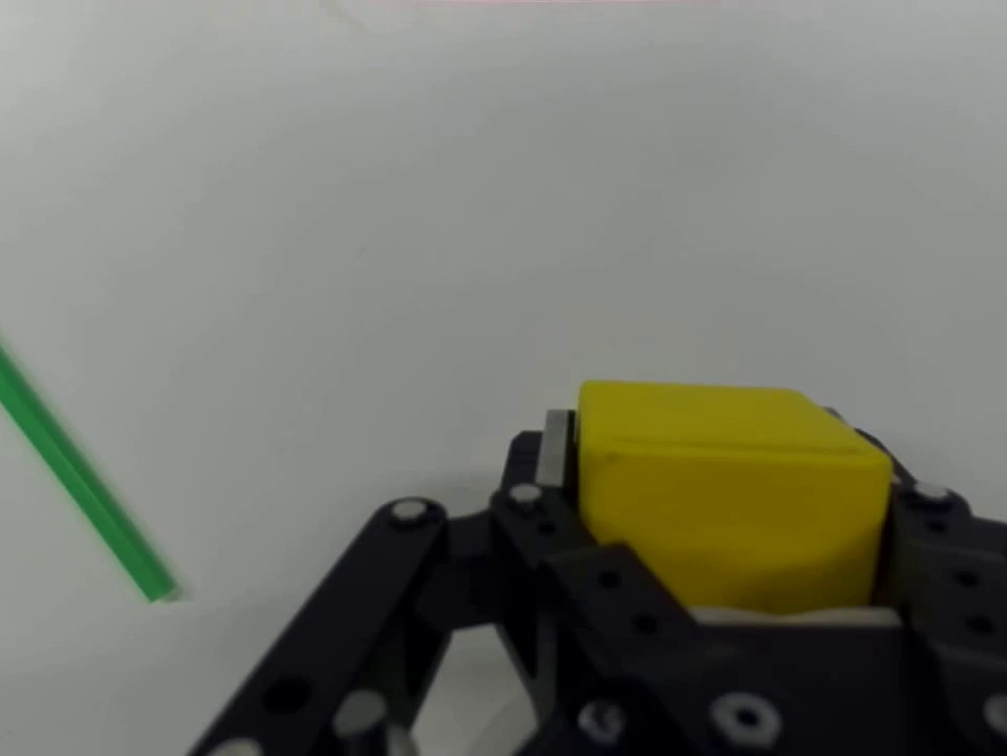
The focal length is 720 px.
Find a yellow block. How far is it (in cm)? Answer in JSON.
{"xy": [733, 481], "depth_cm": 12.1}
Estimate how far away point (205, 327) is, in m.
0.22
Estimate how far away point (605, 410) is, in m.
0.14
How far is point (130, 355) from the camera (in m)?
0.22
